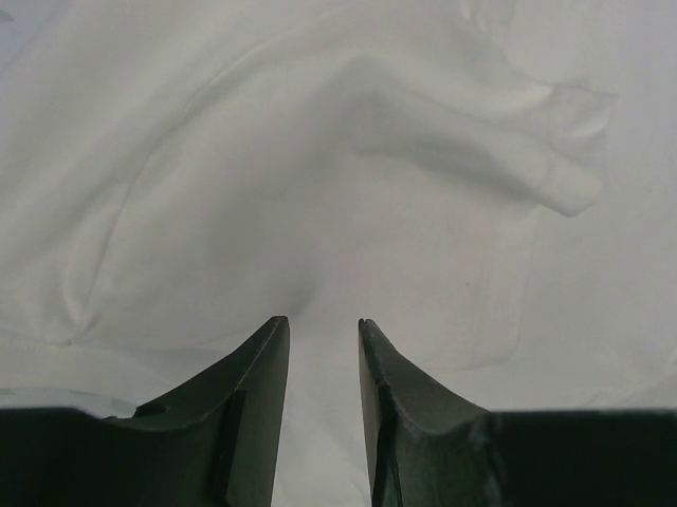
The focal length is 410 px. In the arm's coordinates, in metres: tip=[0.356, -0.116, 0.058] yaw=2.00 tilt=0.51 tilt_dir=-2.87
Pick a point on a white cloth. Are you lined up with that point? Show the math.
White cloth: pixel (219, 166)
Where the gripper would land: (317, 275)
Error right in the picture: about -0.041 m
Error up in the picture: about 0.051 m
Picture right, in the arm's axes = (cos(yaw), sin(yaw)) = (cos(2.00), sin(2.00)) = (-0.416, 0.909)
Picture up, in the arm's axes = (-sin(yaw), cos(yaw)) = (-0.909, -0.416)
Move = error right * picture right + error up * picture up = -0.041 * (-0.416, 0.909) + 0.051 * (-0.909, -0.416) = (-0.029, -0.058) m
Goal = tip + move = (0.356, -0.116) + (-0.029, -0.058) = (0.327, -0.174) m
Length of the move = sqrt((-0.029)^2 + (-0.058)^2) = 0.065 m
Lined up (within 0.02 m)? 0.065 >= 0.02, so no
